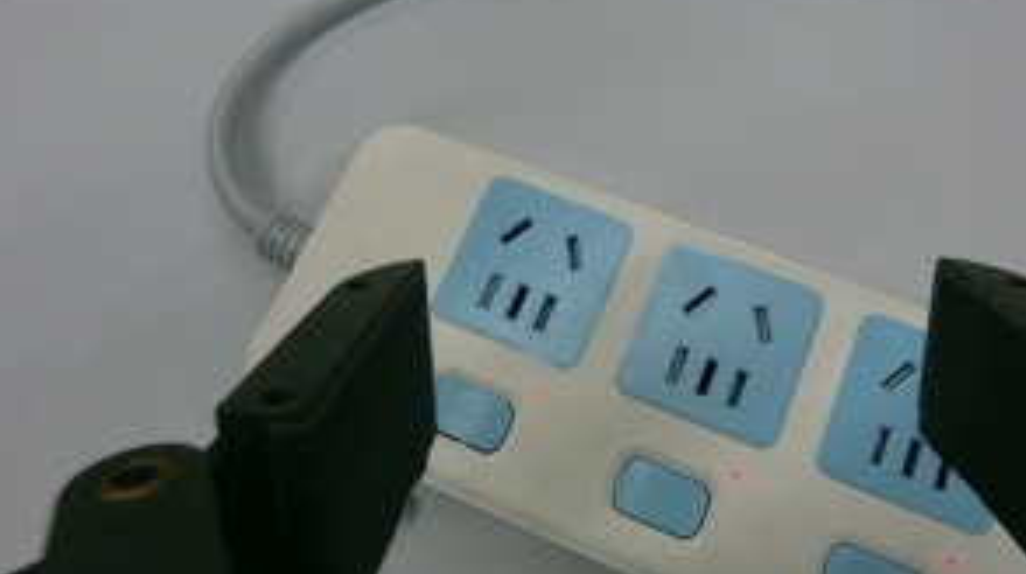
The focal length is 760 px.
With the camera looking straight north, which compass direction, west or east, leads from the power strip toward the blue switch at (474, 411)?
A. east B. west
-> B. west
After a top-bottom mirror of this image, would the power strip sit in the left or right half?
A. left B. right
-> B. right
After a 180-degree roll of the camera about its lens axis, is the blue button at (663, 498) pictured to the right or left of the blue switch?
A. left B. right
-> A. left
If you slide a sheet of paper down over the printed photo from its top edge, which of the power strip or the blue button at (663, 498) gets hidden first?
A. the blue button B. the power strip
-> B. the power strip
